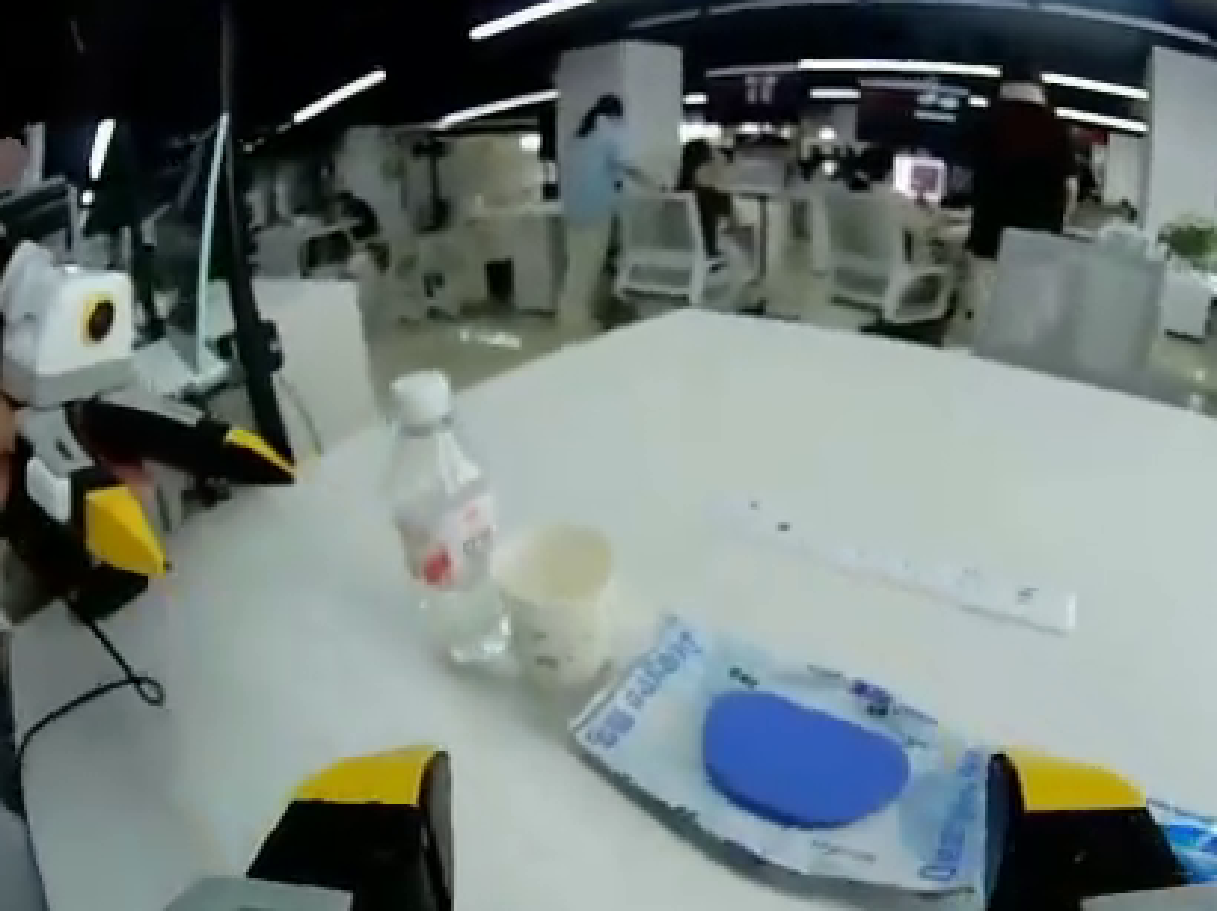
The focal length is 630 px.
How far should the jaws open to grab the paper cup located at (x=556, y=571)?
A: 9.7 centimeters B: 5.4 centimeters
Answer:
B
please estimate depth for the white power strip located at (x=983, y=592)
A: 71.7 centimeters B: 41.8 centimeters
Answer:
B
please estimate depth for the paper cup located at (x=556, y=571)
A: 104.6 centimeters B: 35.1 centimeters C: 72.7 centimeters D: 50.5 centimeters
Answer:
B
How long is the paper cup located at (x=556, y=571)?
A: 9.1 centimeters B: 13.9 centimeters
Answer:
A
